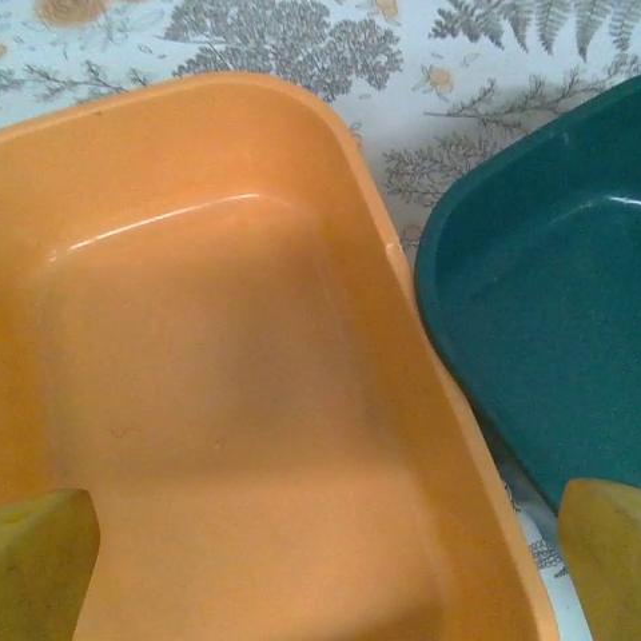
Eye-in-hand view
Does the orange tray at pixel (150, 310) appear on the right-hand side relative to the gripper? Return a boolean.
false
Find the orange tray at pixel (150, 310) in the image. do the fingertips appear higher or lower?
The fingertips are lower in the image.
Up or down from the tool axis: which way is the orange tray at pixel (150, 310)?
Shift down.
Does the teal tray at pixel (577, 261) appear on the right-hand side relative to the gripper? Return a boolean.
true
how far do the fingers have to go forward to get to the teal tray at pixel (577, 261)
150 millimeters along the approach axis.
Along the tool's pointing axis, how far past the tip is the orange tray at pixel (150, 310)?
Still 136 millimeters.
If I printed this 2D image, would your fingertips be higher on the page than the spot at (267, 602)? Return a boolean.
True.
